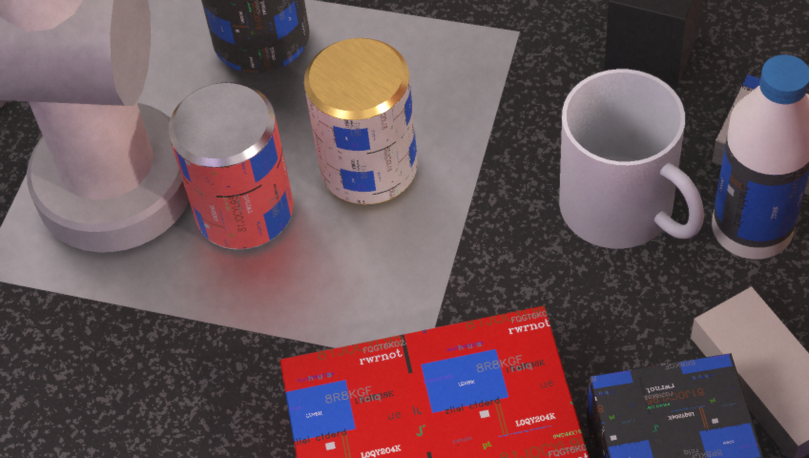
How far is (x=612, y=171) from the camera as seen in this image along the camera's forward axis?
1031 mm

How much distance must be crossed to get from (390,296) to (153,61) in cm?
30.0

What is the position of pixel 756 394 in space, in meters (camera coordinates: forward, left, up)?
(1.006, -0.231, -0.109)

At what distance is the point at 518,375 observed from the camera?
0.990 metres

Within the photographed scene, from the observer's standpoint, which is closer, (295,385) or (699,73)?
(295,385)

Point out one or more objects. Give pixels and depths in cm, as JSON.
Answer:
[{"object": "can", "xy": [232, 164], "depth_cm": 103.8}]

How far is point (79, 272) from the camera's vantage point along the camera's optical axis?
1.125m

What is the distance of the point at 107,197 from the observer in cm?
111.6

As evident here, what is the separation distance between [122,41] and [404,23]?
0.309 meters

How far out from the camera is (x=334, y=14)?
1251 mm

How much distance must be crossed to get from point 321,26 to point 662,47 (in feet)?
0.913

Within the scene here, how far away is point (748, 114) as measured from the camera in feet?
3.268

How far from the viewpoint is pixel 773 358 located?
1020 mm

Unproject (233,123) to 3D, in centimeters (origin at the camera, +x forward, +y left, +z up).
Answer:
(105.3, 11.8, 7.2)

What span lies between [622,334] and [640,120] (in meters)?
0.158

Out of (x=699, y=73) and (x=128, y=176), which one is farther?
(x=699, y=73)

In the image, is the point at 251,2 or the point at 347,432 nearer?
the point at 347,432

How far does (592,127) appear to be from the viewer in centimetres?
111.4
